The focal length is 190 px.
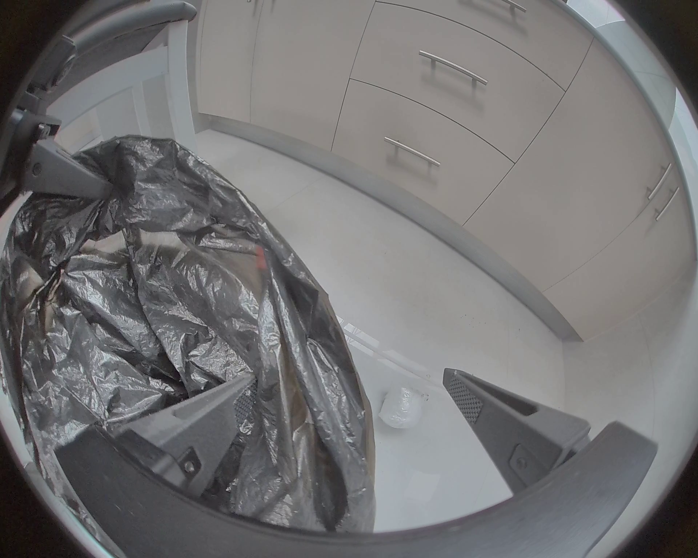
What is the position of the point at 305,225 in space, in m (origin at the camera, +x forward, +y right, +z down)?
(0.474, -0.116, -0.139)

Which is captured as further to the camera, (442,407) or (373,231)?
(373,231)

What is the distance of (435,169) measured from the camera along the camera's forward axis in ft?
1.36

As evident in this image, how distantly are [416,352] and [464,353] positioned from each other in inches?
5.72

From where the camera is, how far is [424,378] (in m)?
0.35

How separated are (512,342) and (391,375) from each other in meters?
0.46

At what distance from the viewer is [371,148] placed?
45.3 cm

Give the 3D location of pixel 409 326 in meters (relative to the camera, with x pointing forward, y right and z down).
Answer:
(0.401, 0.134, 0.105)

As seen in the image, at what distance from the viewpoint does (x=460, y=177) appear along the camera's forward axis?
39.8 cm

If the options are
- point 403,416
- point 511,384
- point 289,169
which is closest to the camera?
point 403,416

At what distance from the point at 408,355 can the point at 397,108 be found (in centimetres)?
56.6

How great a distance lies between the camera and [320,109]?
42.1cm

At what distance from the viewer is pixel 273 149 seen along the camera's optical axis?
65.0 cm

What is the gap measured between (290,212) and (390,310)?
36.6cm

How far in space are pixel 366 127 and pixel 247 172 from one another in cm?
41.6

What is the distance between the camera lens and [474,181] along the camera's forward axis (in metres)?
0.39

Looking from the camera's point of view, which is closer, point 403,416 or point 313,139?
point 403,416

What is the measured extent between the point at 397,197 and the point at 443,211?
16.3 centimetres

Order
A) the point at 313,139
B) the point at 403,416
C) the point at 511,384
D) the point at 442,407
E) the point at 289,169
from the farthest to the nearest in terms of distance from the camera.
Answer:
the point at 289,169, the point at 313,139, the point at 511,384, the point at 442,407, the point at 403,416

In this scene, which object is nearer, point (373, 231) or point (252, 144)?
point (373, 231)

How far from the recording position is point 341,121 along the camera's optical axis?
42.8 centimetres

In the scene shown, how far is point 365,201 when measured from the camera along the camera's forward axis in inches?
23.72

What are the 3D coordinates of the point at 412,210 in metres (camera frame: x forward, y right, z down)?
(0.589, 0.210, -0.229)
